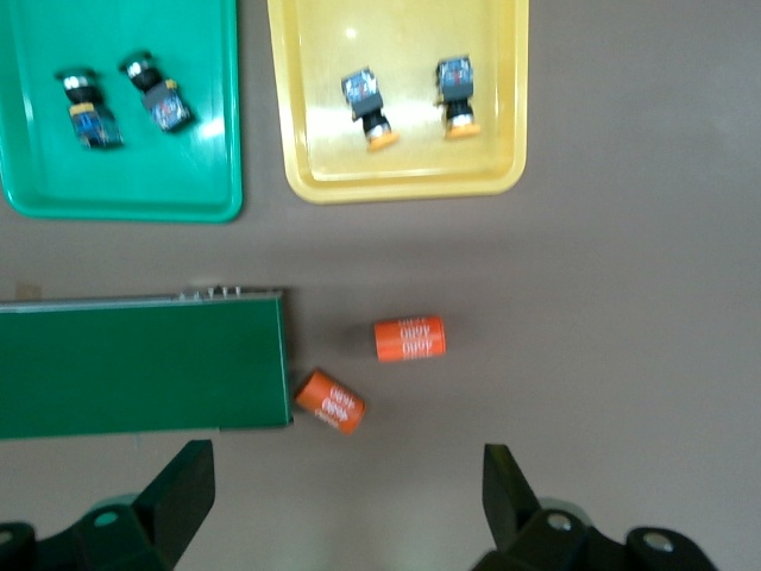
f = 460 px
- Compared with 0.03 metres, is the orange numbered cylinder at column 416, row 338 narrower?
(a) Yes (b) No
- (b) No
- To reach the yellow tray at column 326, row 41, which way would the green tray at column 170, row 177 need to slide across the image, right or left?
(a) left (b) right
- (b) right
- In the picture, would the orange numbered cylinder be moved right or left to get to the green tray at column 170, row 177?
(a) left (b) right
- (a) left
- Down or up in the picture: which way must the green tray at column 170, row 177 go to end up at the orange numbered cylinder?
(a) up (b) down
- (b) down
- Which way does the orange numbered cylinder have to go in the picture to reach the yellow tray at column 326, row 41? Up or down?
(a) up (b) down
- (a) up
